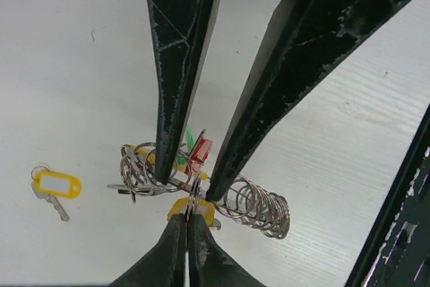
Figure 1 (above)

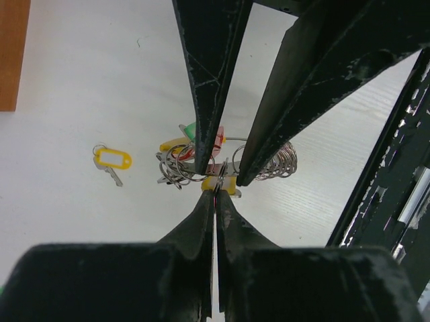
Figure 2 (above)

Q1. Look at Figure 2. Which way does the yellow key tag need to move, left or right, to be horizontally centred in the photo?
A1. Right

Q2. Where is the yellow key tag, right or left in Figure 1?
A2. Left

